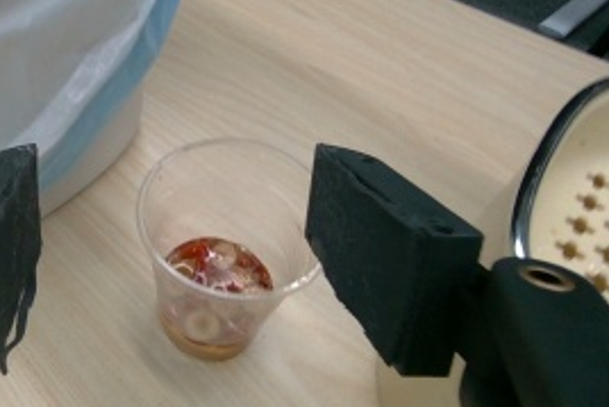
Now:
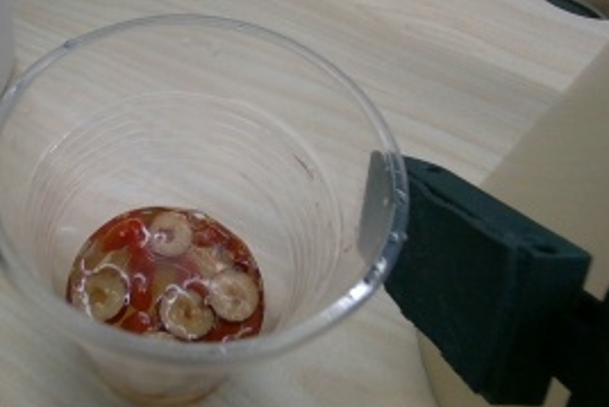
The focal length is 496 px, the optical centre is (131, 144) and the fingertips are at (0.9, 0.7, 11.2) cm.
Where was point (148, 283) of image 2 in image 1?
[206, 281]
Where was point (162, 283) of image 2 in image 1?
[214, 281]
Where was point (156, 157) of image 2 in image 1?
[223, 208]
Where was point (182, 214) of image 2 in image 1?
[233, 246]
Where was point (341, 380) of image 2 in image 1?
[317, 371]
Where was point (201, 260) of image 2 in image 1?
[239, 274]
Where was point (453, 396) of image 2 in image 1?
[394, 399]
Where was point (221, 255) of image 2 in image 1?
[252, 274]
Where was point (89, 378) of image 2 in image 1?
[160, 334]
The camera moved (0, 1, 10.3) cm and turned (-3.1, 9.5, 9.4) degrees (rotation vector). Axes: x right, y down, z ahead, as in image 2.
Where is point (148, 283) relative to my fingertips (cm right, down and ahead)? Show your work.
Same point in image 1: (206, 281)
Lens distortion: small
Corrected for the turn = (206, 281) rotated by (3.1, -9.5, -9.4) degrees = (142, 244)
Disparity in y = 244 - 283 = -39 px
Pixels from centre = 244 - 144 = 100 px
Depth = (focal length × move down - pixels from centre × move ahead) / disparity = (496 × 1 - 100 × 10.3) / (-39) = (496 - 1030) / (-39) = -534 / (-39) = 13.7 cm
Right of the camera = (x - centre x) × depth / focal length = (148 - 131) × 13.7 / 496 = 0.5 cm
Down from the camera = (y - centre y) × depth / focal length = (283 - 144) × 13.7 / 496 = 3.8 cm
From the fingertips = (right, down, depth) - fingertips = (0.5, 3.8, 13.7) - (0.9, 0.7, 11.2) = (-0.4, 3.1, 2.5) cm
Between the fingers? no
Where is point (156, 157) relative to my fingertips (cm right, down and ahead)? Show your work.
Same point in image 1: (223, 208)
Lens distortion: small
Corrected for the turn = (223, 208) rotated by (3.1, -9.5, -9.4) degrees = (147, 171)
Disparity in y = 171 - 157 = 14 px
Pixels from centre = 171 - 144 = 27 px
Depth = (focal length × move down - pixels from centre × move ahead) / disparity = (496 × 1 - 27 × 10.3) / 14 = (496 - 278.1) / 14 = 217.9 / 14 = 15.6 cm
Right of the camera = (x - centre x) × depth / focal length = (156 - 131) × 15.6 / 496 = 0.8 cm
Down from the camera = (y - centre y) × depth / focal length = (157 - 144) × 15.6 / 496 = 0.4 cm
From the fingertips = (right, down, depth) - fingertips = (0.8, 0.4, 15.6) - (0.9, 0.7, 11.2) = (-0.1, -0.3, 4.4) cm
Between the fingers? no
